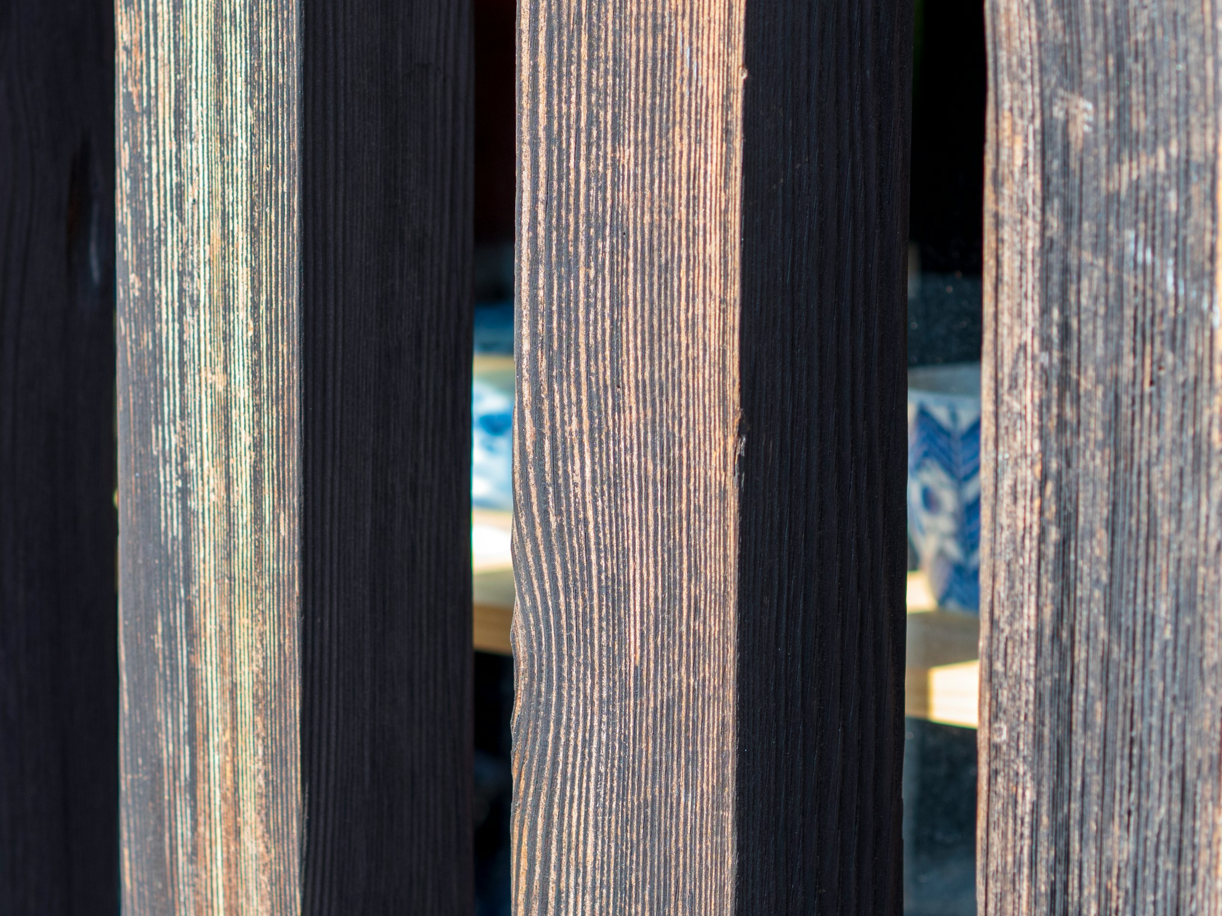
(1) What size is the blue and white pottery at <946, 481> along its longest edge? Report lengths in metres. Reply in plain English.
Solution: At full length, the blue and white pottery at <946, 481> measures close to 0.085 metres.
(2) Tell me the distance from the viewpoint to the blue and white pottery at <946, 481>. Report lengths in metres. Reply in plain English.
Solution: The scene depth at the blue and white pottery at <946, 481> is 0.990 metres.
